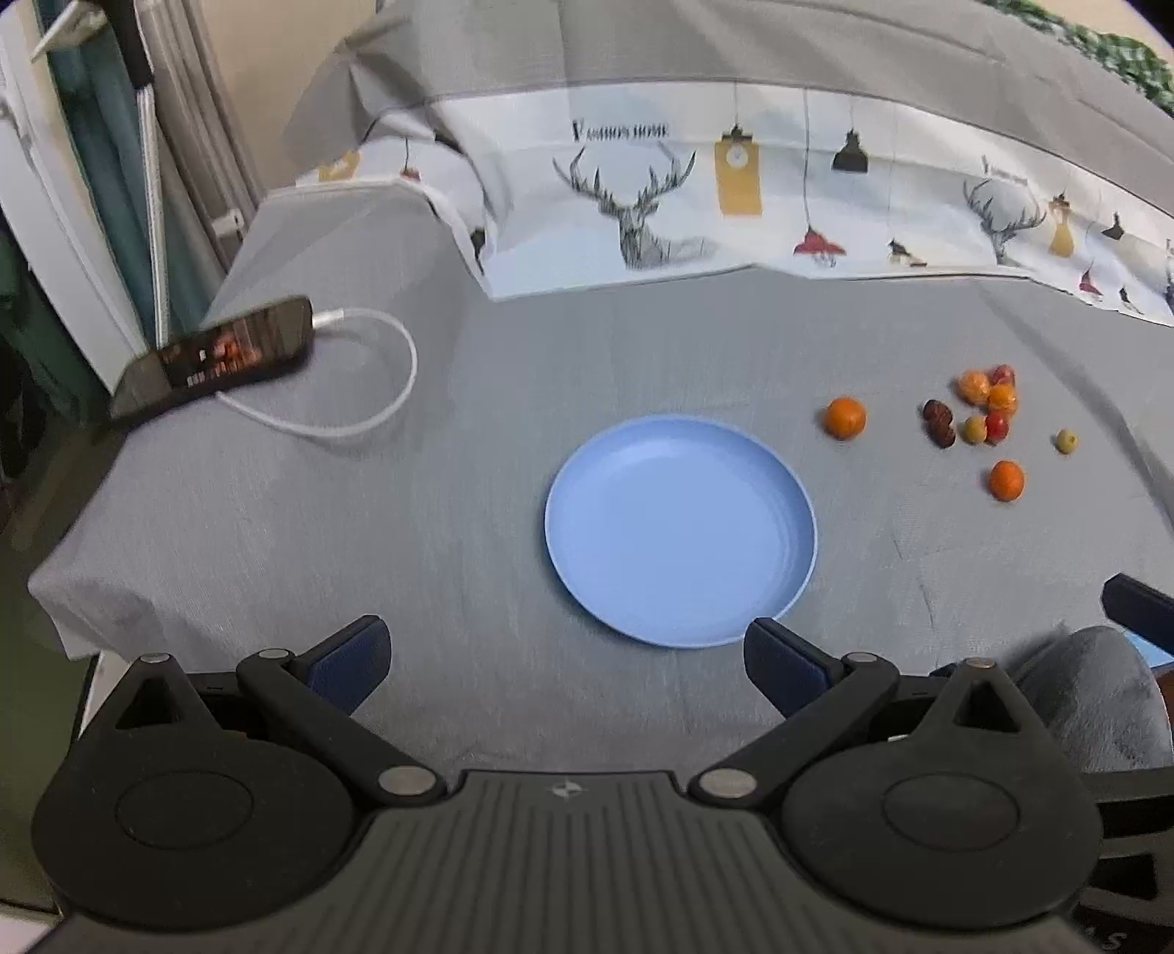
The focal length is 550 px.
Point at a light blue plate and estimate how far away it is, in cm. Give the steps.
Pixel: (679, 528)
Edge pixels: (545, 531), (816, 531)
Apparent span = 816 - 545 = 271 px
True span: about 19.5 cm
Depth = focal length * true span / apparent span = 550 * 19.5 / 271 = 39.6 cm
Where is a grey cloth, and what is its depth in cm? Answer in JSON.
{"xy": [226, 538], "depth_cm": 24.4}
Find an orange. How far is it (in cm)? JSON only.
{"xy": [845, 415], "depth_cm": 43.1}
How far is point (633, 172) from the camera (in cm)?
61.6
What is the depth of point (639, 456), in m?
0.43
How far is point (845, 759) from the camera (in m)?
0.06
